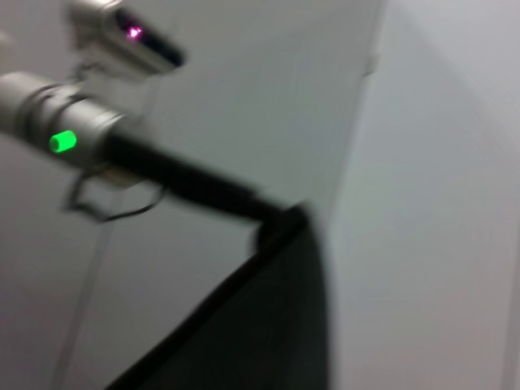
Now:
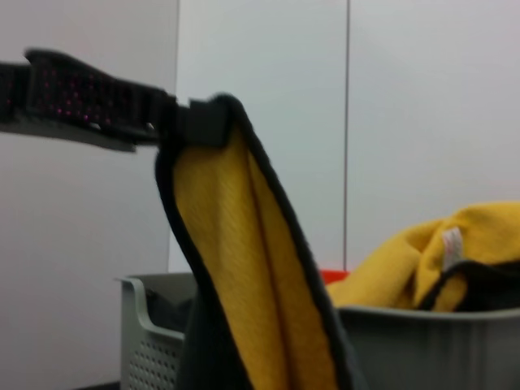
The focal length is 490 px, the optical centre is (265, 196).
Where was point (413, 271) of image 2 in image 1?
out of view
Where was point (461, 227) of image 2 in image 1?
out of view
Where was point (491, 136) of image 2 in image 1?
out of view
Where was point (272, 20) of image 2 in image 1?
[469, 156]
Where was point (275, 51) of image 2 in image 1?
[467, 186]
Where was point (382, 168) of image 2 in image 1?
out of view
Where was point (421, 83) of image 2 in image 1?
out of view
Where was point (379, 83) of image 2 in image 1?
out of view
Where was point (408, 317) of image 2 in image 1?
out of view
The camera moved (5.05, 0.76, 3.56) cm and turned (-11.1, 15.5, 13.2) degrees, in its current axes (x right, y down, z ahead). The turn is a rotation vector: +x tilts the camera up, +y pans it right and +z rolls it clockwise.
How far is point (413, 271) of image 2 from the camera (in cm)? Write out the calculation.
Same point in image 1: out of view, so can't triangulate
Depth by eye ≈ 35.9 cm
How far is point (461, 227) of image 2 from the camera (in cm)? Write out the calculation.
Same point in image 1: out of view, so can't triangulate
Depth by eye ≈ 39.3 cm
